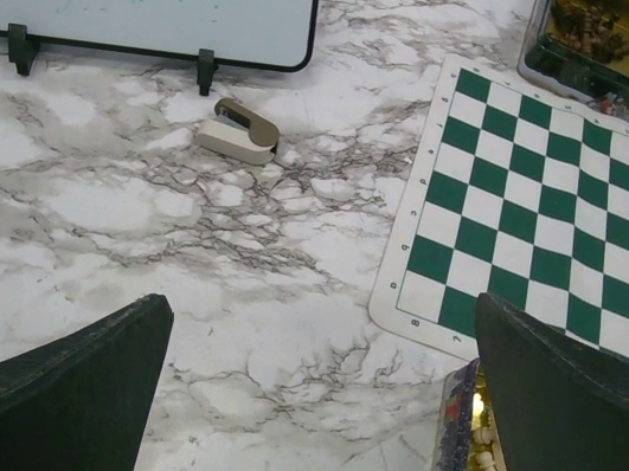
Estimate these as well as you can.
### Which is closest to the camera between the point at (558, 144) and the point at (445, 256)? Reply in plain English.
The nearer one is the point at (445, 256).

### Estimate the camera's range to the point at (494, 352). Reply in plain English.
It's roughly 12.7 cm from the lens.

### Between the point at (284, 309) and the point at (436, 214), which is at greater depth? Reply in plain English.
The farther one is the point at (436, 214).

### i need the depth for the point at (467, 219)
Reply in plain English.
46.5 cm.

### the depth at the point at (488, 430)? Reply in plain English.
Somewhere near 36.7 cm.

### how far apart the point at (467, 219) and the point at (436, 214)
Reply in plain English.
Around 3.0 cm.

